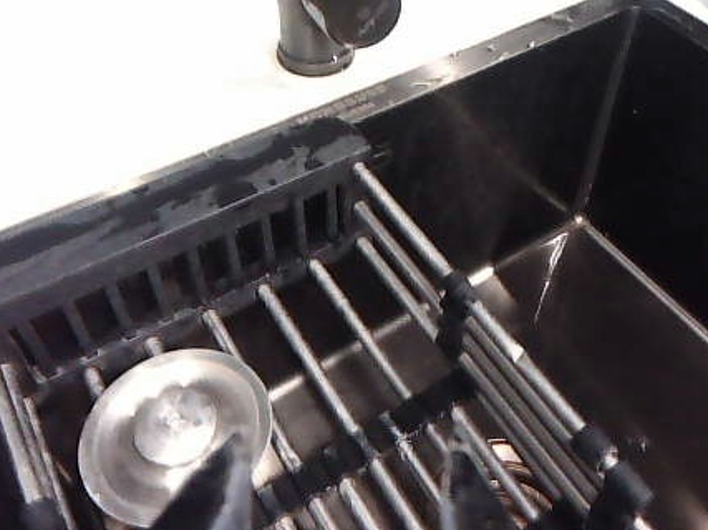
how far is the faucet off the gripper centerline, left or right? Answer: Left by 3.4 centimeters
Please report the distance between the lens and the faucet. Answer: 36.7 centimeters
